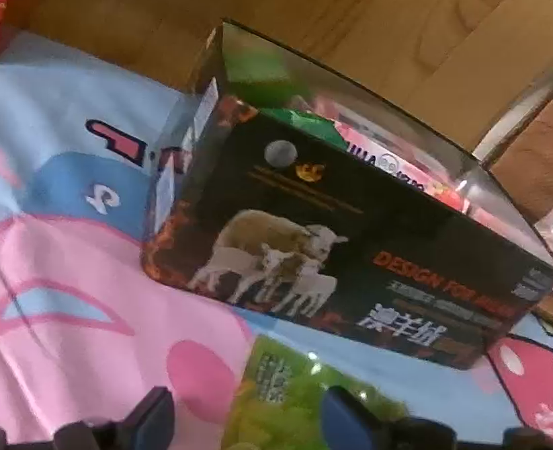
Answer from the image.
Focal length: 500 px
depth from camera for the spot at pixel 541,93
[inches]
It's roughly 17 inches from the lens.
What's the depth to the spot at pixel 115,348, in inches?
About 6 inches from the camera.
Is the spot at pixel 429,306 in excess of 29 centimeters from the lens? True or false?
false
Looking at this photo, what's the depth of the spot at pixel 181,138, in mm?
I'd estimate 203 millimeters.
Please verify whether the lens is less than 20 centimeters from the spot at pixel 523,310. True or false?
false
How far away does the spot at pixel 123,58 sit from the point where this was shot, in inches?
It's 14 inches away.
